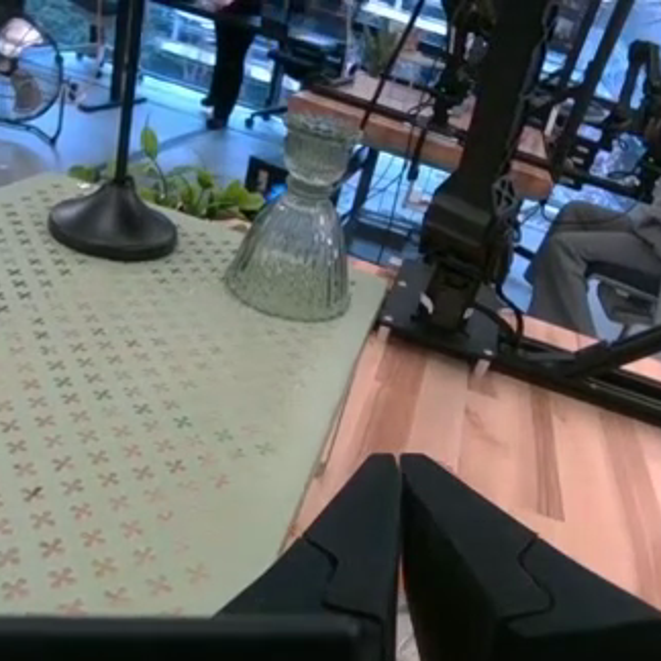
> In this picture, the slim black stemmed holder at (113, 213) is left of the gripper or right?
left
> you need to point at the slim black stemmed holder at (113, 213) - up or down in your camera picture?
up
> how far till the fingertips are even with the slim black stemmed holder at (113, 213)
0.269 m
